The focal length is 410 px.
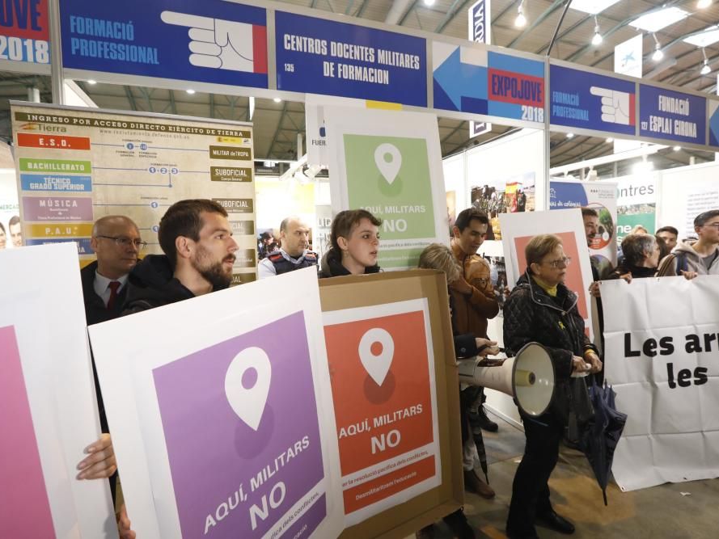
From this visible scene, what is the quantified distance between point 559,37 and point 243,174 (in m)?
9.10

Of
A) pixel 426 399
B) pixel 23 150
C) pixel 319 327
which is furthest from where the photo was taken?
pixel 23 150

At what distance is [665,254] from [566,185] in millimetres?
1353

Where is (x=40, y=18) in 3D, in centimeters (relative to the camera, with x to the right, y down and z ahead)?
(-154, -121, 203)

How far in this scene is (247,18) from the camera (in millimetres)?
2357

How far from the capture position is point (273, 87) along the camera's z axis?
2.45 m

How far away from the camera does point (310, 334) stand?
34.9 inches

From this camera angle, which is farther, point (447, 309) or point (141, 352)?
point (447, 309)

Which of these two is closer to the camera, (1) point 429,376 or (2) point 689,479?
(1) point 429,376

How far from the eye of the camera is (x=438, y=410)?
1372 millimetres

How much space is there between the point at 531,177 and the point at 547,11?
185 inches

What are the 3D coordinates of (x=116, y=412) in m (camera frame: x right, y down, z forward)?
(-0.32, 0.19, 0.55)

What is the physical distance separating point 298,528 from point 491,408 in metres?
3.58

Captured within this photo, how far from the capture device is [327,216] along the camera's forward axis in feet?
25.4

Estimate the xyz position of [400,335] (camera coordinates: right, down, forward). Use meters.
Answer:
(0.13, 0.21, 1.30)

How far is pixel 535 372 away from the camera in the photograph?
1.72 m

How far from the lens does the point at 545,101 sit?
3401 millimetres

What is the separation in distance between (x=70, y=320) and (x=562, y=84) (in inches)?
157

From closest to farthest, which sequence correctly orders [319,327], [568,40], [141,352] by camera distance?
[141,352] → [319,327] → [568,40]

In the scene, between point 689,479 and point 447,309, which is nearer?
point 447,309

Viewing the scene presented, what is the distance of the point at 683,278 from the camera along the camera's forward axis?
2675 millimetres

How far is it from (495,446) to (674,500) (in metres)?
1.17

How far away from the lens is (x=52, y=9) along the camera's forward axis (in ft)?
6.64
